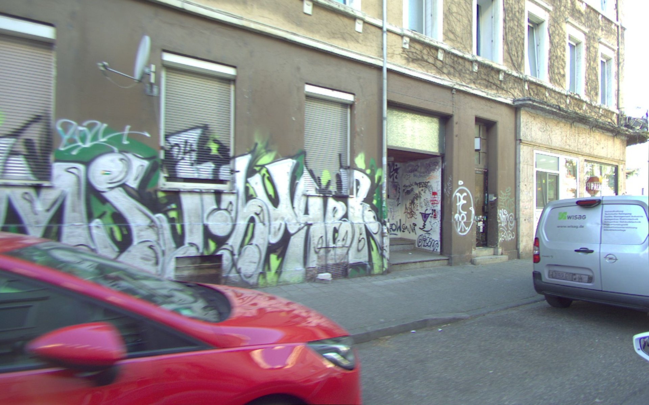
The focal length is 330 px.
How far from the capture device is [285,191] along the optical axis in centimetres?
616

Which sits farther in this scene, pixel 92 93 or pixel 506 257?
pixel 506 257

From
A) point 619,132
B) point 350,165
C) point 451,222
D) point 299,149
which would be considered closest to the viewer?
point 299,149

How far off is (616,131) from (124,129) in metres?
16.1

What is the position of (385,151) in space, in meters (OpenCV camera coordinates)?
(1.48, -1.31, 8.45)

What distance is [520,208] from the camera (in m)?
9.91

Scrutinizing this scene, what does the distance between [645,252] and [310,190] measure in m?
5.10

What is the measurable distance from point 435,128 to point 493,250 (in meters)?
3.80

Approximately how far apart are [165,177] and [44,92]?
72.9 inches

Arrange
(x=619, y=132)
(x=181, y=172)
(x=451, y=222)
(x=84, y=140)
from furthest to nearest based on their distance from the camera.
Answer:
(x=619, y=132)
(x=451, y=222)
(x=181, y=172)
(x=84, y=140)

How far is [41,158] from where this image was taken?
453cm

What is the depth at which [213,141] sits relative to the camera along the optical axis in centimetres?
573

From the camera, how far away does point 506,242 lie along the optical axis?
31.9ft

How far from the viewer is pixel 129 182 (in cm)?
489

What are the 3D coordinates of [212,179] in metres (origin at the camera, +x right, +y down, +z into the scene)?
(-1.98, -0.42, 5.77)

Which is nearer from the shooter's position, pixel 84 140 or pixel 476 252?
pixel 84 140

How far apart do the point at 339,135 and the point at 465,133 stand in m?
3.89

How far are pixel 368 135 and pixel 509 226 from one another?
18.4 ft

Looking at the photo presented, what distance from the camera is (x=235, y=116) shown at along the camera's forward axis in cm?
574

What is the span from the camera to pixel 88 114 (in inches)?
183

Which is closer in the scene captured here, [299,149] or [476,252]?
[299,149]

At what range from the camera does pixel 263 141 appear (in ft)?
19.4

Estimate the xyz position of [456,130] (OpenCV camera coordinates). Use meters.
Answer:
(3.37, -1.85, 8.63)
